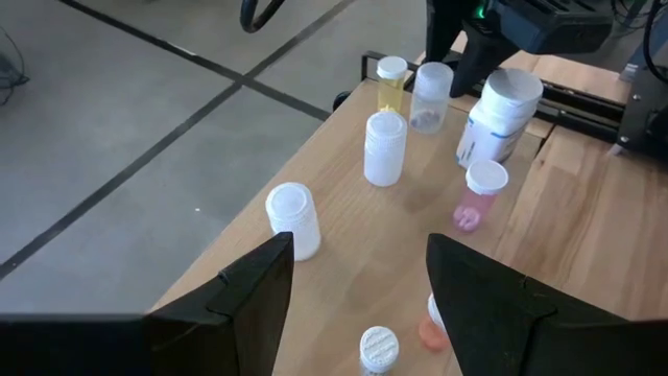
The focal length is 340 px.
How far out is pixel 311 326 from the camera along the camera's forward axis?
23.3 cm

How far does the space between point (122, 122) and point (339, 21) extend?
60.35 inches

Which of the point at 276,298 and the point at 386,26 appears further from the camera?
the point at 386,26

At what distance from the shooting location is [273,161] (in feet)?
5.333

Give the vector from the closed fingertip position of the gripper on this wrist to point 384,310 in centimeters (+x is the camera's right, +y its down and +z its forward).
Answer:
(2.4, 6.4, 12.6)

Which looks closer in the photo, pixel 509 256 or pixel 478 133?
pixel 478 133

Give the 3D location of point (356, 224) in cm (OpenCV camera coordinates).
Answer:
(1.7, 2.7, 27.8)

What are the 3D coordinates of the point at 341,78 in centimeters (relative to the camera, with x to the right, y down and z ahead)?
(3.3, -65.4, 197.2)

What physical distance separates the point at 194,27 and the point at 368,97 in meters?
2.514

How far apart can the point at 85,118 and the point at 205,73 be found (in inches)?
28.02

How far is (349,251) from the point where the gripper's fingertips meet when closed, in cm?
15.7

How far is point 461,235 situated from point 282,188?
0.145m

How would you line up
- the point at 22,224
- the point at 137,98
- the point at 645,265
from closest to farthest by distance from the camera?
1. the point at 645,265
2. the point at 22,224
3. the point at 137,98

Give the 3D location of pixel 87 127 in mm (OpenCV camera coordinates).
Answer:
(-1373, -347, 1843)

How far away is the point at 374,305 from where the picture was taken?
0.781ft

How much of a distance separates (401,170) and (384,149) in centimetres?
3.8

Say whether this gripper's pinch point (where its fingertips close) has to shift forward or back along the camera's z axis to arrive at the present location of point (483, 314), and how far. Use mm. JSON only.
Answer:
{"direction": "back", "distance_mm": 36}

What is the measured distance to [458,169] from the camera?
304 millimetres

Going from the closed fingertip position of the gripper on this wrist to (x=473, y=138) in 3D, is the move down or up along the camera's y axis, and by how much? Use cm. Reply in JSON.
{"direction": "up", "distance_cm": 6.2}

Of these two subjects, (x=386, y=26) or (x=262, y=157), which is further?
(x=386, y=26)

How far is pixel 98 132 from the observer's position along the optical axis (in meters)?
1.816

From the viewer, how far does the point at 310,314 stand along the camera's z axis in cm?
23.7

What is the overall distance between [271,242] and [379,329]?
0.092m

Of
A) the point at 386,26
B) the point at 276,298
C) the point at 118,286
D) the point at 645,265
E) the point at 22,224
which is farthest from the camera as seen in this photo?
the point at 386,26

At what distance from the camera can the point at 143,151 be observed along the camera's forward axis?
171.5 centimetres

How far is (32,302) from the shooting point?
1283 millimetres

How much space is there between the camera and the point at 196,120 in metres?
1.829
